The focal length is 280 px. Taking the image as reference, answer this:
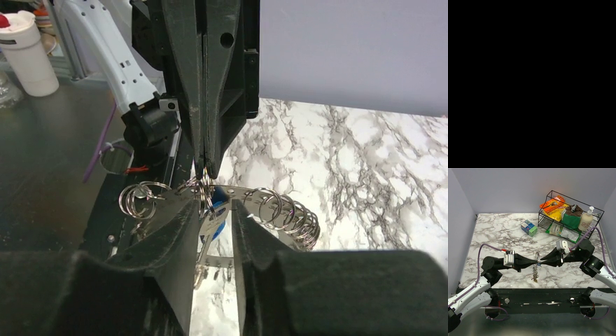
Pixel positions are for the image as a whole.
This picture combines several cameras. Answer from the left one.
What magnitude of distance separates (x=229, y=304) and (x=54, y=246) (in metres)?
0.298

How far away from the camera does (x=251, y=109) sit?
0.698ft

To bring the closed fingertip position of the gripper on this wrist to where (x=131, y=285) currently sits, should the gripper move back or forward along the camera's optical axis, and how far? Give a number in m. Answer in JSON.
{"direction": "back", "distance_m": 0.095}

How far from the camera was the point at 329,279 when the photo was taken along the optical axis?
3.2cm

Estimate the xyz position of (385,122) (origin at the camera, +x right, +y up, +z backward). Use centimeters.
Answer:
(42.8, 12.5, -72.7)

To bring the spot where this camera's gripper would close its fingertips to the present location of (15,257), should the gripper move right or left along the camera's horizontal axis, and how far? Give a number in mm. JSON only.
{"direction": "left", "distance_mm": 20}

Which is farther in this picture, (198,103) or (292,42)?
(292,42)

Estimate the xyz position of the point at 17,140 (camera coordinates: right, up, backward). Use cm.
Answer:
(-43.7, 6.0, -57.1)

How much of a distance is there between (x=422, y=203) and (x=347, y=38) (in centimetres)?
41.1

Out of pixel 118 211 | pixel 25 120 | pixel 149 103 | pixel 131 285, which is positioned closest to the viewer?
pixel 131 285

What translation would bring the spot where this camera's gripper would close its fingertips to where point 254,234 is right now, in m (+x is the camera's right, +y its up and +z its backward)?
(0.016, -0.003, 0.055)

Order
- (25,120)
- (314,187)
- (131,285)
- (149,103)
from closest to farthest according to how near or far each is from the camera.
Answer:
(131,285) → (149,103) → (314,187) → (25,120)

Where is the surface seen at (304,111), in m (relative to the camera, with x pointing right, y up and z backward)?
(0.209, 0.155, -0.725)

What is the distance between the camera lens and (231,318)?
0.403 m

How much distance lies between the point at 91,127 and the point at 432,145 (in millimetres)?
831

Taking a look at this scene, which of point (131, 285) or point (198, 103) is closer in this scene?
point (131, 285)

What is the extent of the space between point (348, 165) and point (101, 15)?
55.9 cm

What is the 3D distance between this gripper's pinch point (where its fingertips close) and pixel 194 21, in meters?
0.108

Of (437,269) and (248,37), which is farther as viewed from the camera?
(248,37)

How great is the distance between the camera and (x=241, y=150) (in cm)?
61.6

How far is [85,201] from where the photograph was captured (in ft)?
1.638

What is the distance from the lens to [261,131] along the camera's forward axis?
660mm

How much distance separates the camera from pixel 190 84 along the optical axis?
0.159 m

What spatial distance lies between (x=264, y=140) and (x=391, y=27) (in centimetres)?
39.1

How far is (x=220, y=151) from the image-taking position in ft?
0.553

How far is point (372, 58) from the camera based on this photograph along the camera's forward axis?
68.4cm

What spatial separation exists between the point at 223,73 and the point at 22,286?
0.485 feet
